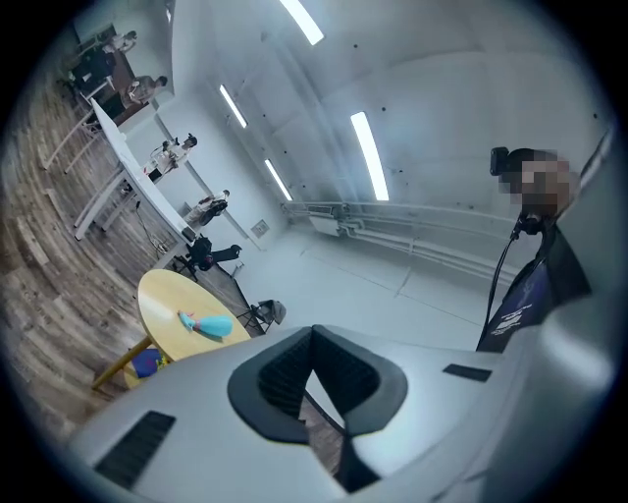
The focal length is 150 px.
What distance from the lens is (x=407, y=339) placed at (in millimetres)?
1942

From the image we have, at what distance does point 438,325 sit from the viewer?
1.822 metres

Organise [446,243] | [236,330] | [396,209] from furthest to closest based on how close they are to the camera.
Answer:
1. [396,209]
2. [446,243]
3. [236,330]

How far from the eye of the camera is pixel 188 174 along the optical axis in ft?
11.645

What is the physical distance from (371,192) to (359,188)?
12.34 inches

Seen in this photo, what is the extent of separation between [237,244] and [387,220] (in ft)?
16.750

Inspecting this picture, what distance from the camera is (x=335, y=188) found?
151.83 inches

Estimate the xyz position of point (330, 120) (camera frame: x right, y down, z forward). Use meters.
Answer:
(0.343, -2.720, 2.520)

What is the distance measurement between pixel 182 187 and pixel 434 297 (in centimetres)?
698.7

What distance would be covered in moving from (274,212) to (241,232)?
5.115 ft

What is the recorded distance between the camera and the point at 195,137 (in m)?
3.281

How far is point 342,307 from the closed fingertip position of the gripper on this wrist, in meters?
3.048

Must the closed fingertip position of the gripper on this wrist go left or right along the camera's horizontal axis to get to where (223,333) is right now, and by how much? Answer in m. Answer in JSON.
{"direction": "left", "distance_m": 0.418}

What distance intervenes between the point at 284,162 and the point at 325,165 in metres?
1.542

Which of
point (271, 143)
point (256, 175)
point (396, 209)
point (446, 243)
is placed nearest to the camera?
point (446, 243)

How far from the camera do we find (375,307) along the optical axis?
257.6 centimetres

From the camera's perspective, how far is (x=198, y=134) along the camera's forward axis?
3306 millimetres

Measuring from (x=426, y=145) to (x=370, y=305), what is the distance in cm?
309.7

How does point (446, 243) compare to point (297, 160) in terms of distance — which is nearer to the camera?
point (446, 243)

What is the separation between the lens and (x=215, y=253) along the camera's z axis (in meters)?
2.852

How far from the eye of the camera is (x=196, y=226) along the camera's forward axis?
3629 millimetres

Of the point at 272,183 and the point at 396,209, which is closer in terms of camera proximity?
the point at 396,209

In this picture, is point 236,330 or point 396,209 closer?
point 236,330

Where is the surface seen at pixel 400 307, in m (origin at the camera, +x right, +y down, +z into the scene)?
(1.565, 1.049, 2.347)

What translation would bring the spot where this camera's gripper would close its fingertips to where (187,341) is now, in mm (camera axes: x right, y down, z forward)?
(-449, 268, 266)

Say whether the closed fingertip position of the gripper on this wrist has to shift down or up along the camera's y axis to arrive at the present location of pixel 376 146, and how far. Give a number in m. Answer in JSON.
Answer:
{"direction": "up", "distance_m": 1.460}

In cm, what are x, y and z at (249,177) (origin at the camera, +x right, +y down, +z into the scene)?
(-236.3, -267.8, 490.7)
